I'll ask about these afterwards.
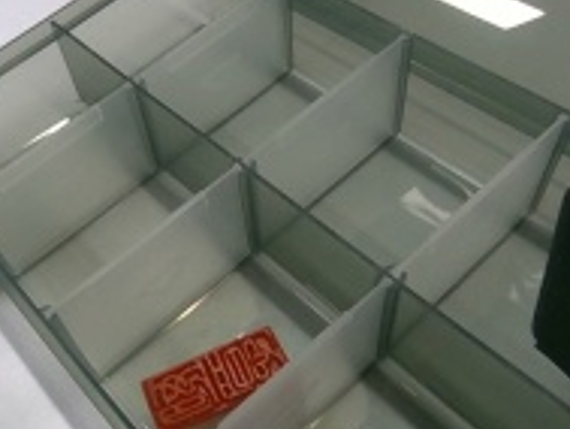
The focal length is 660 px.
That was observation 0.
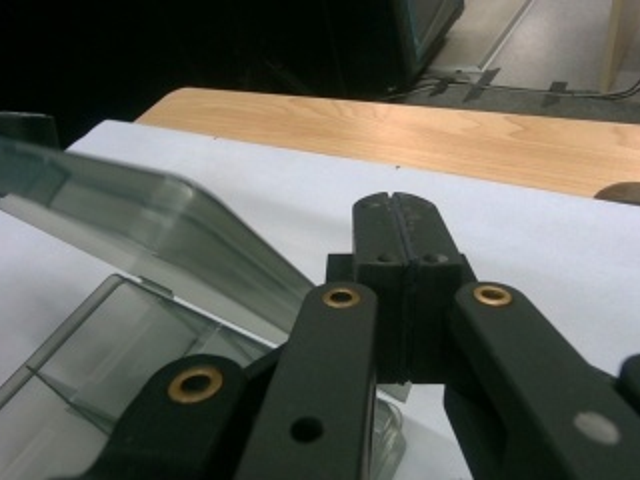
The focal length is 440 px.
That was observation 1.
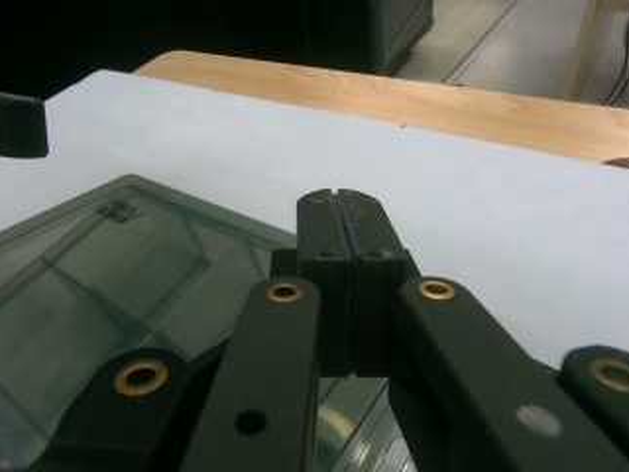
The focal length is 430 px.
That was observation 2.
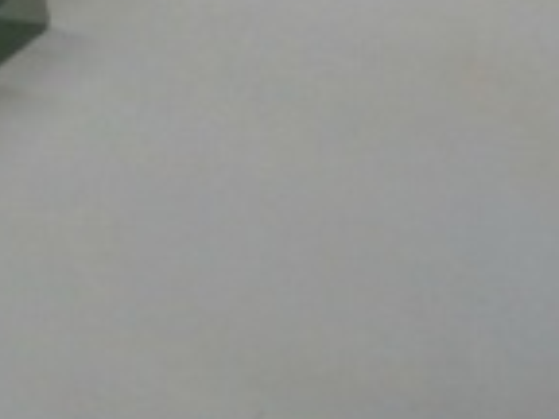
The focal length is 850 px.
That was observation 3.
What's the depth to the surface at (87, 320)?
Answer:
Looks like 20.8 cm.
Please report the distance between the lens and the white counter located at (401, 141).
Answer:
About 26.3 cm from the camera.
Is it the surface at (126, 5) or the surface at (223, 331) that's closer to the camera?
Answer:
The surface at (223, 331) is closest.
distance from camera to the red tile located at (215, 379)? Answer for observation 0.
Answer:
Estimated at 15.3 cm.
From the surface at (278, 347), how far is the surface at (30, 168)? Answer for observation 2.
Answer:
My estimate is 41.2 cm.
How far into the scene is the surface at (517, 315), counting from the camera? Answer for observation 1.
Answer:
Roughly 6.7 cm.
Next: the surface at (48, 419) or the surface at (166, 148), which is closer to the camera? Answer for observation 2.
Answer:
Should be the surface at (48, 419).
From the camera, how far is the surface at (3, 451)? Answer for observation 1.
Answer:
Somewhere near 24.4 cm.
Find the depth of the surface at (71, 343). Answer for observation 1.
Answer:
Approximately 25.5 cm.
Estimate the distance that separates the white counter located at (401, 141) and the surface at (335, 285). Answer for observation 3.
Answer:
Roughly 6.8 cm.
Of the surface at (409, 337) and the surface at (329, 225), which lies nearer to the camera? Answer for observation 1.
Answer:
The surface at (409, 337) is closer.
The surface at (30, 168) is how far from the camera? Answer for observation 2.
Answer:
37.8 cm or so.
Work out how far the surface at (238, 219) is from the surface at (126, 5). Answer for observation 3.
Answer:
About 15.9 cm.
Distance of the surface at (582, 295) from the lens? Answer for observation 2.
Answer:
It's about 20.5 cm away.
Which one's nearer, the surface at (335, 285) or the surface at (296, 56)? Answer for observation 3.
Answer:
The surface at (335, 285).
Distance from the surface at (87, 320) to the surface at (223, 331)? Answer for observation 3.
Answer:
Straight line: 3.5 cm.
